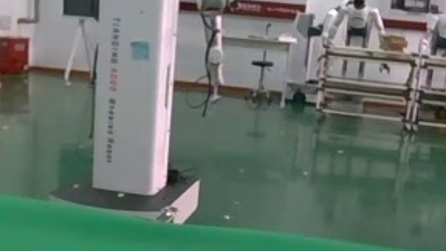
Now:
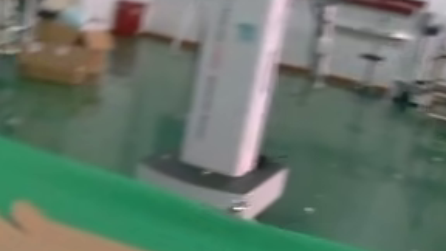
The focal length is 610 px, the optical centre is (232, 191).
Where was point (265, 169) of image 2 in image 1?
[178, 184]
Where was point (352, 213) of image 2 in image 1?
[268, 214]
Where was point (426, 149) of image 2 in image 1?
[327, 144]
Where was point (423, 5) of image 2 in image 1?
[302, 8]
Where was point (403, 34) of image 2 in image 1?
[288, 38]
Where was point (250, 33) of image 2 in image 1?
[145, 50]
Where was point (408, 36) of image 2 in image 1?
[292, 39]
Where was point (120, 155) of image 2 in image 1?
[27, 192]
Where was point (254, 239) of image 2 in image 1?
[191, 240]
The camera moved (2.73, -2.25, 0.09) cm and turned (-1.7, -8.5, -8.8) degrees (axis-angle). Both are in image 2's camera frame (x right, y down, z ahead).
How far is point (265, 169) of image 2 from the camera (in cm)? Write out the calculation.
Same point in image 1: (178, 184)
Lens distortion: small
With the camera's turn undone = (178, 184) rotated by (1.7, 8.5, 8.8) degrees = (271, 165)
Parallax in x = 271 - 265 = 6 px, too small to triangulate
Estimated depth ~ 288.3 cm
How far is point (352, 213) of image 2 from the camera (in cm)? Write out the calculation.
Same point in image 1: (268, 214)
Lens distortion: small
With the camera's turn undone = (268, 214) rotated by (1.7, 8.5, 8.8) degrees = (357, 209)
Parallax in x = 357 - 352 = 5 px, too small to triangulate
Estimated depth ~ 335.2 cm
